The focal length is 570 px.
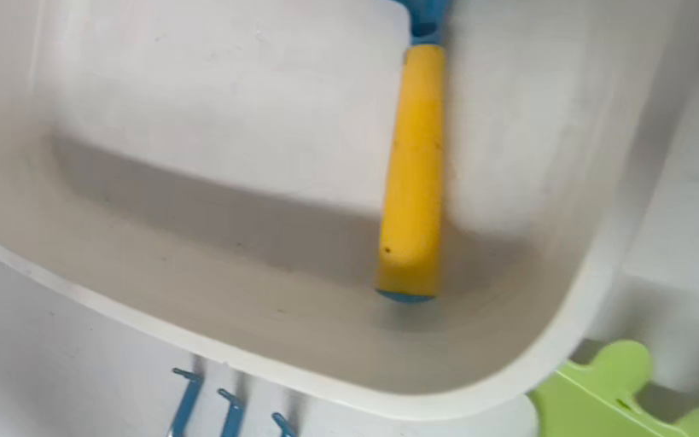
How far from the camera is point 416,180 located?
0.837ft

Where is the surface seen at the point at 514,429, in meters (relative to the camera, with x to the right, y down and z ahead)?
(0.065, 0.082, 0.265)

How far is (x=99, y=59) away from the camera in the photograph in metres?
0.344

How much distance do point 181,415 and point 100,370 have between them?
0.069 m

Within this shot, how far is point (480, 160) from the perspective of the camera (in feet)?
0.891

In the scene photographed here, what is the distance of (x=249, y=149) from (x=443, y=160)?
9.8 centimetres

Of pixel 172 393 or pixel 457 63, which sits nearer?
pixel 457 63

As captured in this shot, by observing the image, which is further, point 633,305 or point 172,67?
point 172,67

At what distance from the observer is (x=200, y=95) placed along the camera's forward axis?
1.040 feet

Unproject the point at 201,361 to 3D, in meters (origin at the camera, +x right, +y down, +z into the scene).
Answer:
(-0.083, 0.075, 0.314)

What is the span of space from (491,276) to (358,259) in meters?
0.058

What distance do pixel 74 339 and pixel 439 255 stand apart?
23.8 centimetres

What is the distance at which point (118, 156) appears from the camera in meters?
0.336

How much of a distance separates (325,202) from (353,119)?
4.0 cm

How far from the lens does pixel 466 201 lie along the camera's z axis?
273 mm

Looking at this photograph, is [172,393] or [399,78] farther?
[172,393]

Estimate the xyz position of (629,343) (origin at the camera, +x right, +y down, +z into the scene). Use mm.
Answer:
(92, 41, 230)

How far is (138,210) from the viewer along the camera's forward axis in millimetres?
329

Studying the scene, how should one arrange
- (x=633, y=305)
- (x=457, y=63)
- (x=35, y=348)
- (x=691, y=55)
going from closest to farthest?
(x=691, y=55)
(x=633, y=305)
(x=457, y=63)
(x=35, y=348)

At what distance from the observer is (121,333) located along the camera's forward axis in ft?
1.094

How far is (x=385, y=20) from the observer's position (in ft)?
0.935

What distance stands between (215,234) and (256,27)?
106mm

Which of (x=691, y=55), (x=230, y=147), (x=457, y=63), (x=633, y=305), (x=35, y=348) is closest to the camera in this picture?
(x=691, y=55)
